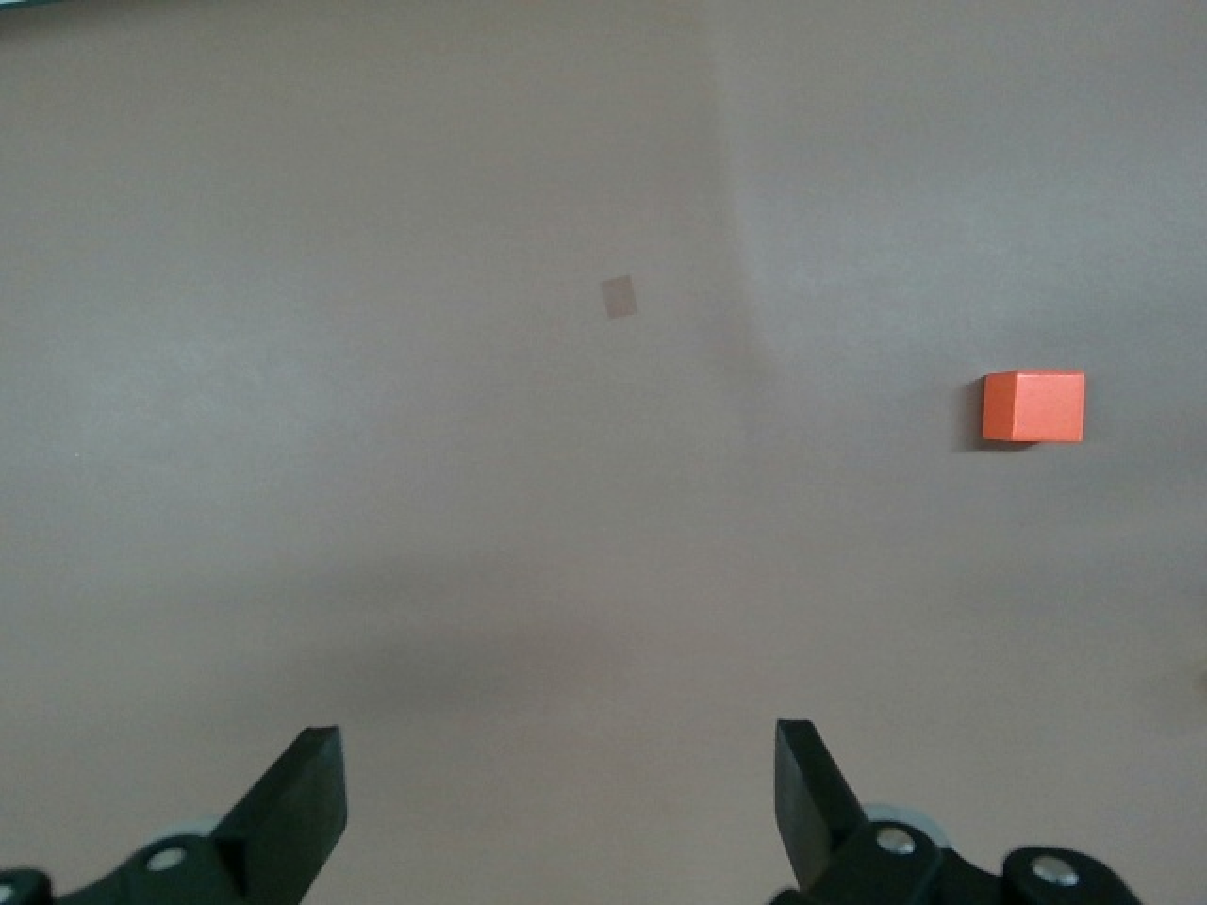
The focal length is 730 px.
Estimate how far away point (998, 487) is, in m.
0.556
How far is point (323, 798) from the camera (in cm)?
14.0
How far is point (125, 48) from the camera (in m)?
0.560
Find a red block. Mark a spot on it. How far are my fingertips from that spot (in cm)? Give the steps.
Where the fingertips would meet: at (563, 737), depth ≈ 16.4 cm
Red block: at (1032, 406), depth ≈ 50.6 cm
Ahead = object depth - fingertip depth = 50.6 - 16.4 = 34.2 cm
Right of the fingertips ≈ 30.5 cm
Down from the fingertips ≈ -10.0 cm
Distance = sqrt(ahead^2 + right^2 + down^2) = sqrt(34.2^2 + 30.5^2 + (-10.0)^2) = 46.9 cm
